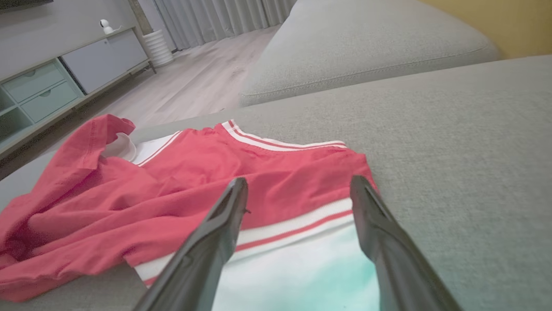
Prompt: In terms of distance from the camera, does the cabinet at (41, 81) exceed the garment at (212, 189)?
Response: yep

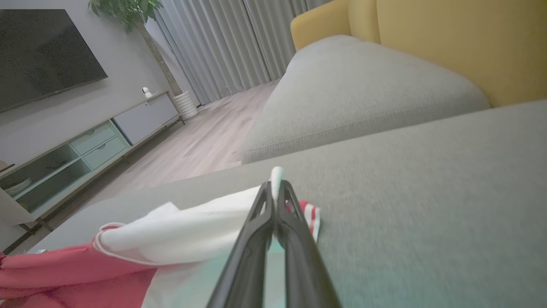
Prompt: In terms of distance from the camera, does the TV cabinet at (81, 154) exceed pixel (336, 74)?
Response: yep

